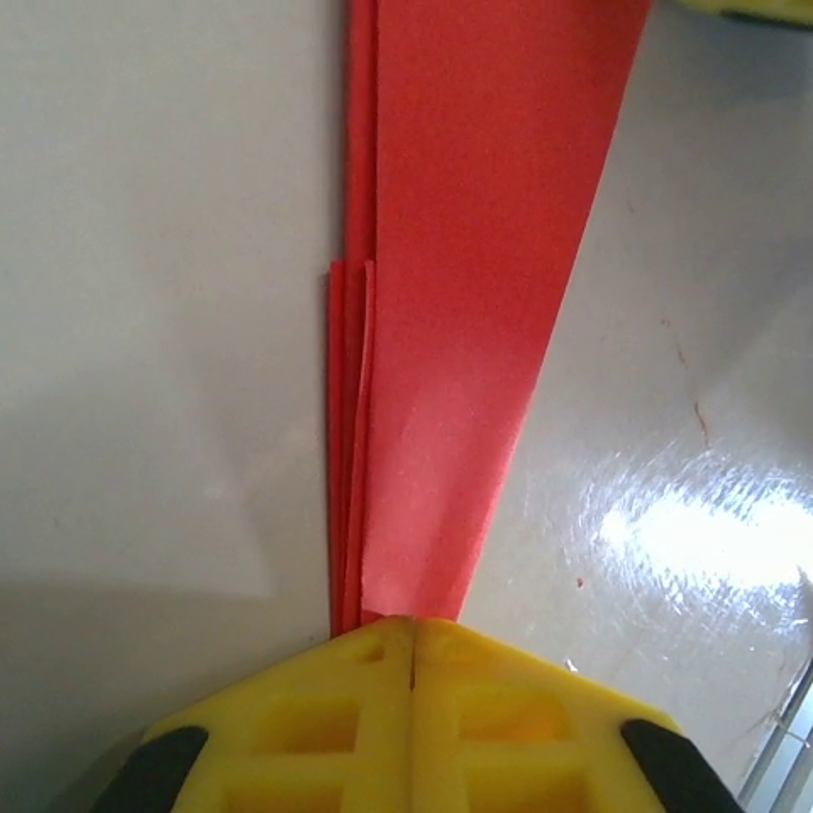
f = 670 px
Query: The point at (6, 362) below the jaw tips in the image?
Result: no
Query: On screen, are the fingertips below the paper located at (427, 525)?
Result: yes
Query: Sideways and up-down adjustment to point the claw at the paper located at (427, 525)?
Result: right: 0.2 centimeters / up: 1.7 centimeters
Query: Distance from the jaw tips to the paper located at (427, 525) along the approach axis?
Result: 0.7 centimeters
